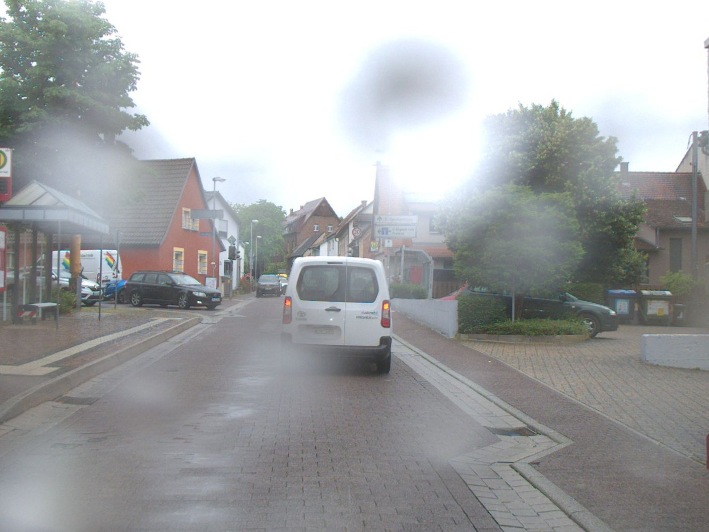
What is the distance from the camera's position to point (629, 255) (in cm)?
3514

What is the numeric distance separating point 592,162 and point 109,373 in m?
25.9

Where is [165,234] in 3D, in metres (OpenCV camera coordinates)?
(-10.67, -1.70, 45.56)

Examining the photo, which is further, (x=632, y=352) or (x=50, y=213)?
(x=50, y=213)

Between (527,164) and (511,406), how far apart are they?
86.3ft

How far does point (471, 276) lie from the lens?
20.2m

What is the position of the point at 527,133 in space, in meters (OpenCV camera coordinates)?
(7.56, -5.49, 35.83)

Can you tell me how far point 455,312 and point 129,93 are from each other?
1218 cm

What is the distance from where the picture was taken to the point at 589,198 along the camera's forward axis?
111 ft

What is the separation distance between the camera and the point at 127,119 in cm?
2370

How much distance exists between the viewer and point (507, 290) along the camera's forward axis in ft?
66.0

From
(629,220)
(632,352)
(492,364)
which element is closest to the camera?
(492,364)

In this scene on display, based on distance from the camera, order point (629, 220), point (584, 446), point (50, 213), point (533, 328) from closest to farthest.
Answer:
1. point (584, 446)
2. point (50, 213)
3. point (533, 328)
4. point (629, 220)

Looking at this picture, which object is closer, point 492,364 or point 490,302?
point 492,364

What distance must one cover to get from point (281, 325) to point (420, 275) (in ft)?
82.6

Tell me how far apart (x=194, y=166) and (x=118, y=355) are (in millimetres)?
36350

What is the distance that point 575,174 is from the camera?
124 ft

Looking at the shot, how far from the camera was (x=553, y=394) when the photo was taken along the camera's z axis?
10822 millimetres

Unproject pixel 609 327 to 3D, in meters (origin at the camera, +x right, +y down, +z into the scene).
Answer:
(6.65, 1.53, 21.51)

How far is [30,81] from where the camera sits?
2403 centimetres

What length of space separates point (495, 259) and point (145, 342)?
8.56 meters

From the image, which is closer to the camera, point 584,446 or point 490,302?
point 584,446

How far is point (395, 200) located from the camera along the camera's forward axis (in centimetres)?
5054
